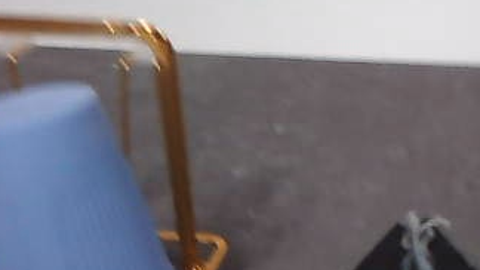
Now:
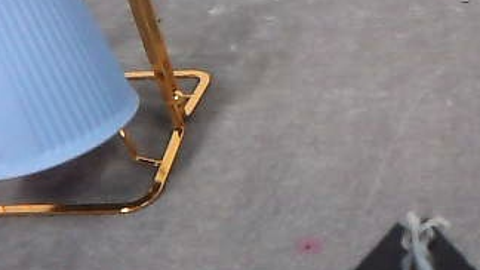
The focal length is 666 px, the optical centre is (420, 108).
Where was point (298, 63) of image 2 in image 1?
[311, 237]
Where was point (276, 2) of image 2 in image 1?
[296, 168]
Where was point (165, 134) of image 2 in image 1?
out of view
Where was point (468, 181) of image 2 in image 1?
out of view
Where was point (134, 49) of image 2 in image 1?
[160, 206]
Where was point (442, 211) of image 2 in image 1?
out of view
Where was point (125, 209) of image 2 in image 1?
out of view
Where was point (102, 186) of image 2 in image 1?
out of view
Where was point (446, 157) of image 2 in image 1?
out of view
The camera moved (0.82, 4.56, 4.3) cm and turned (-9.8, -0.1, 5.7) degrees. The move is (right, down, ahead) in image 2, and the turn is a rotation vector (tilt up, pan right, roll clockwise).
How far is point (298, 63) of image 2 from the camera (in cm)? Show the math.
In image 1: (311, 237)
Lens distortion: small
Corrected for the turn = (311, 237) rotated by (9.8, 0.1, -5.7) degrees = (322, 132)
Shift in y = 132 - 63 = 69 px
Pixels from centre = 132 - 108 = 24 px
Depth = (focal length * move down - pixels from centre * move ahead) / shift = (666 * 4.56 - 24 * 4.3) / 69 = (3036.96 - 103.2) / 69 = 2933.76 / 69 = 42.5 cm
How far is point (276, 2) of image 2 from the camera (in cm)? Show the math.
In image 1: (296, 168)
Lens distortion: small
Corrected for the turn = (296, 168) rotated by (9.8, 0.1, -5.7) degrees = (298, 66)
Shift in y = 66 - 2 = 64 px
Pixels from centre = 66 - 108 = -42 px
Depth = (focal length * move down - pixels from centre * move ahead) / shift = (666 * 4.56 - (-42) * 4.3) / 64 = (3036.96 - (-180.6)) / 64 = 3217.56 / 64 = 50.3 cm
